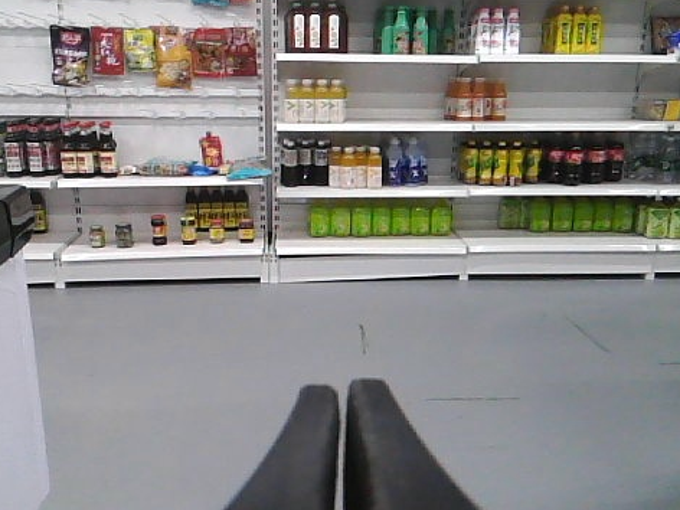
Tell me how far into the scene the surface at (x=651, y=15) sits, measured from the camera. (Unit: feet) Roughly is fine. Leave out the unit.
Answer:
11
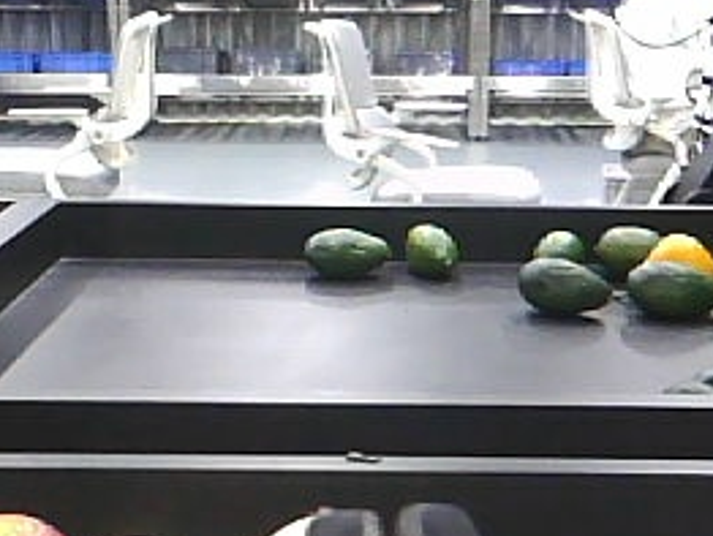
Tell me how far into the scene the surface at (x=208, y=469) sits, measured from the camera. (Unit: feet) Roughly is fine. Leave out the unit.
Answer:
3
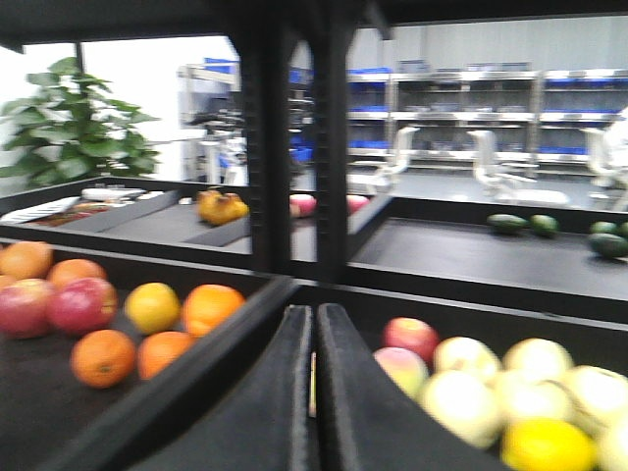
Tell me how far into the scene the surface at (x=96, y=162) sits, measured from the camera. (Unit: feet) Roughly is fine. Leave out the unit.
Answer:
9
